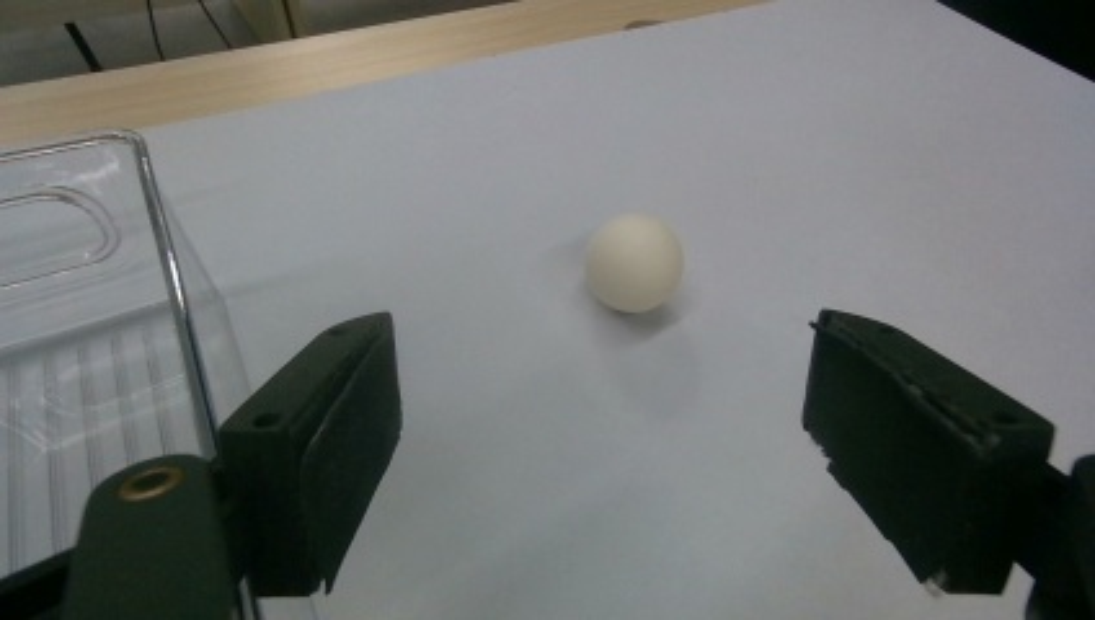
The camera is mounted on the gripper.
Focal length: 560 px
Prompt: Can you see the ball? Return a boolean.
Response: True

